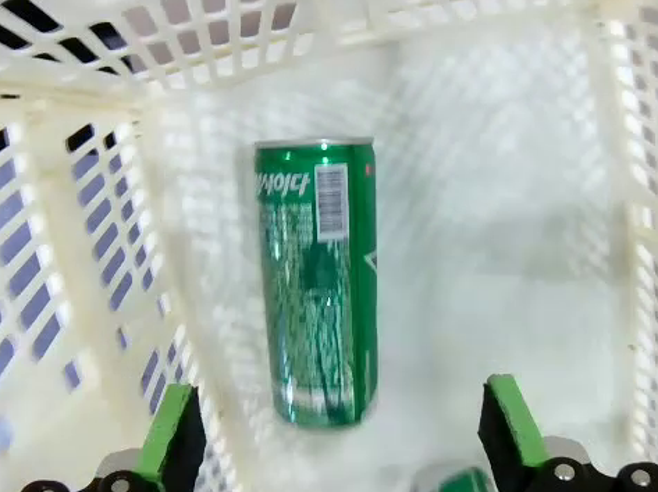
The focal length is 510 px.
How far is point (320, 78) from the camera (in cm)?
22.8
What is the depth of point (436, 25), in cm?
20.6
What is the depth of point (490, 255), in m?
0.240
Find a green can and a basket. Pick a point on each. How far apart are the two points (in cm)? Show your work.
Green can: at (313, 182), depth ≈ 18.9 cm
Basket: at (564, 77), depth ≈ 21.3 cm
Offset across the image ≈ 12.9 cm
Depth offset = 21.3 − 18.9 = 2.4 cm
Straight-line distance = √(offset across the image² + depth offset²) = √(12.9² + 2.4²) = 13.1 cm
